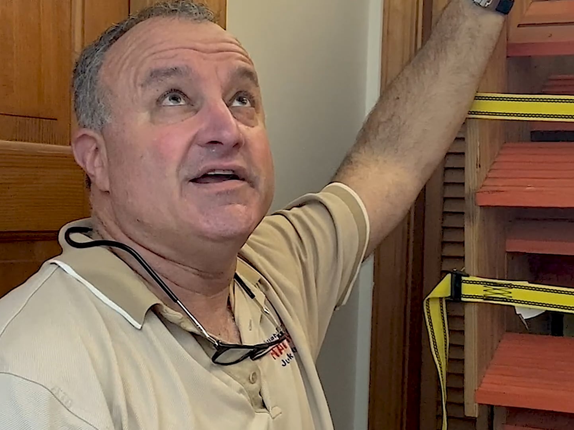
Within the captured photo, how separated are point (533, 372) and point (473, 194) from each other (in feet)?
0.72

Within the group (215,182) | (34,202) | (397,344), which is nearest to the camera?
(215,182)

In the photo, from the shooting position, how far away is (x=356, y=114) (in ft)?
5.16

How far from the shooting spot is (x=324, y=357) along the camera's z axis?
1.44 meters

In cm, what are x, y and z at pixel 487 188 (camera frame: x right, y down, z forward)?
(24, -3, 90)

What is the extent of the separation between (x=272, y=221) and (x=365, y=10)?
68 cm

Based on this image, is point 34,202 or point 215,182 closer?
point 215,182

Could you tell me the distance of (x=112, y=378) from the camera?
2.21ft

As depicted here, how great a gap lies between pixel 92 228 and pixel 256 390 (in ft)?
0.85

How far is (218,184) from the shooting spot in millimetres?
807

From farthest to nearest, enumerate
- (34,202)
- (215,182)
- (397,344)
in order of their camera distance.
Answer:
(397,344) → (34,202) → (215,182)

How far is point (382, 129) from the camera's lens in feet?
3.68

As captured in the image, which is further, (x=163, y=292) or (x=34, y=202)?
(x=34, y=202)

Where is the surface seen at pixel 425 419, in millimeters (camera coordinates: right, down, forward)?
(285, 422, 1566)

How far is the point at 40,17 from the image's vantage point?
98 cm

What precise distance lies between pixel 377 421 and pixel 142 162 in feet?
3.12

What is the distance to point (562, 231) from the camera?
932 millimetres

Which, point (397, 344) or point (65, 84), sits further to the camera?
point (397, 344)

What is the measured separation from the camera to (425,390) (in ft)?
5.14

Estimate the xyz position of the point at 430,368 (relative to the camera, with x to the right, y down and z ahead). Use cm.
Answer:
(29, 32, 156)

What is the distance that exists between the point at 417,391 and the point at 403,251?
301 mm

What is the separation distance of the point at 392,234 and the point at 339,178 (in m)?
0.43

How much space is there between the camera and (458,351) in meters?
1.51
